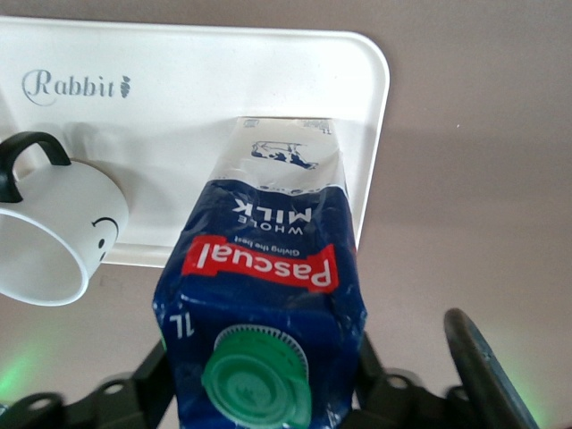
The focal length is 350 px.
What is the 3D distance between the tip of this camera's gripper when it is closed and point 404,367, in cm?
36.0

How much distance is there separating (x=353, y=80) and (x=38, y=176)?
0.252 meters

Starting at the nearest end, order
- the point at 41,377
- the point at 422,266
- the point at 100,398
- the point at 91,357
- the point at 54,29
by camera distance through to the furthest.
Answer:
the point at 100,398 → the point at 54,29 → the point at 422,266 → the point at 91,357 → the point at 41,377

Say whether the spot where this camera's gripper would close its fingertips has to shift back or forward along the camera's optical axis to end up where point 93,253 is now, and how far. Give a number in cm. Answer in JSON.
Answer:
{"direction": "forward", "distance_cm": 10.3}

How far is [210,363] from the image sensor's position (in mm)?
107

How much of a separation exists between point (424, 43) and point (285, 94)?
0.333 ft

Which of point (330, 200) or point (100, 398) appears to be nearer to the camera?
point (100, 398)

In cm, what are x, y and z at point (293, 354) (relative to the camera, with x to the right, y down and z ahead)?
(0.2, 4.4, 10.8)

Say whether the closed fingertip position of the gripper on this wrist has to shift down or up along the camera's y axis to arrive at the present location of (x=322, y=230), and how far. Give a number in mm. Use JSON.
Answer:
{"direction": "up", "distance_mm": 54}

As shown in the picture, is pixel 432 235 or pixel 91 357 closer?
pixel 432 235

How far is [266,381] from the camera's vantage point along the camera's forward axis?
105 millimetres

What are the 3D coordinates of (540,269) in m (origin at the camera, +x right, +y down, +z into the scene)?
(0.251, 0.053, 0.341)

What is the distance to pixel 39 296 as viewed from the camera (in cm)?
27.8

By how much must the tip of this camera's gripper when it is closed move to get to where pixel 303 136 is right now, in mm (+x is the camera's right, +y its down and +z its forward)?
(21, -112, 65)

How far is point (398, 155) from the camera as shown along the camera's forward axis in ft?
0.927

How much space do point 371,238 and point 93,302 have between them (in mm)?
340

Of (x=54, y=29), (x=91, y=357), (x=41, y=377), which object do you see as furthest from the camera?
(x=41, y=377)

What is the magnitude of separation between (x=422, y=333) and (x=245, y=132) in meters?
0.325

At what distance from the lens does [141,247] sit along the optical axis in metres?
0.356

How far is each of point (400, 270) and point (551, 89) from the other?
196 millimetres

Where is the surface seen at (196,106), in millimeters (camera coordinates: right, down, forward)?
(-71, -85, 267)

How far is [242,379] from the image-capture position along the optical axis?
0.106m

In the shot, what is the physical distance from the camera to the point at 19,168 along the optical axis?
1.000ft

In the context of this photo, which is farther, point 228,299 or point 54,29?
point 54,29

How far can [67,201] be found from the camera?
257mm

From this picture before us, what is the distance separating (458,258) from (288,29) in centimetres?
26.1

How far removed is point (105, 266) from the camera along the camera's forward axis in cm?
38.2
